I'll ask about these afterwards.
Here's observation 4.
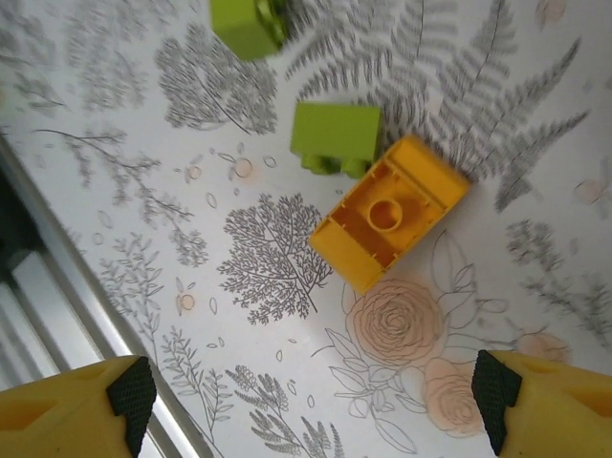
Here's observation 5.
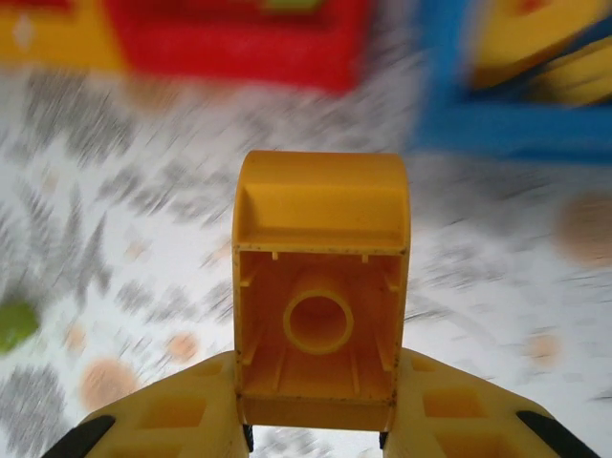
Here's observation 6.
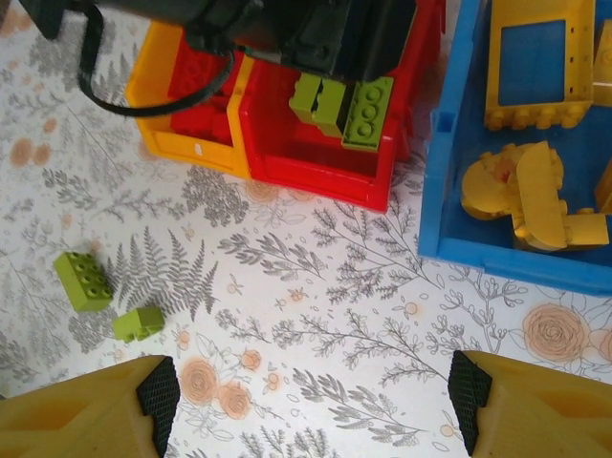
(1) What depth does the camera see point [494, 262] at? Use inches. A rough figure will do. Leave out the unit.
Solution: 9
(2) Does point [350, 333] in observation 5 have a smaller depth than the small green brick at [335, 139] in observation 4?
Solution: Yes.
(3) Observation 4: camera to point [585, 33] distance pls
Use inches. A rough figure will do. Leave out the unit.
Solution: 6
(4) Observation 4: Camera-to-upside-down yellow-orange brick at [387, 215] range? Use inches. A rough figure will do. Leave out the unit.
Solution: 6
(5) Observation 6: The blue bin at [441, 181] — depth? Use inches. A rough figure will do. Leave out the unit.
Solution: 8
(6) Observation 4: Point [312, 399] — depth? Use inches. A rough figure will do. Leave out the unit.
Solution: 7
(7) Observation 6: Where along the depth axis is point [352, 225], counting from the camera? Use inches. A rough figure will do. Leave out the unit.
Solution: 13
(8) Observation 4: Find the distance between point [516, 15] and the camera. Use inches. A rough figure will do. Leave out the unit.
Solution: 6
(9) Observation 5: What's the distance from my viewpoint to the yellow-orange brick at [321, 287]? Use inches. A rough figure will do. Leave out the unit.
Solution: 3
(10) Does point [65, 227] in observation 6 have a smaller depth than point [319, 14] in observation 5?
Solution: No.
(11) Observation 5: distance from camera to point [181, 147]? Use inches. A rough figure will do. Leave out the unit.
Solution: 9
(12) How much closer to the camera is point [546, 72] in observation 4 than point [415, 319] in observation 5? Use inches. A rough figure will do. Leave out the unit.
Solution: 2
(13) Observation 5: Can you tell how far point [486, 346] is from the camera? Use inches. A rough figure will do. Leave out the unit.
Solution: 8
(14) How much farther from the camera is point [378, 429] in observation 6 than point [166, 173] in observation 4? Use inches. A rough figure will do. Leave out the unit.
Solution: 4
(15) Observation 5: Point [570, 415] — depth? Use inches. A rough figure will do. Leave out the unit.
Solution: 8
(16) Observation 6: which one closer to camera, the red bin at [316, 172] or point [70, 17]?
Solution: red bin at [316, 172]
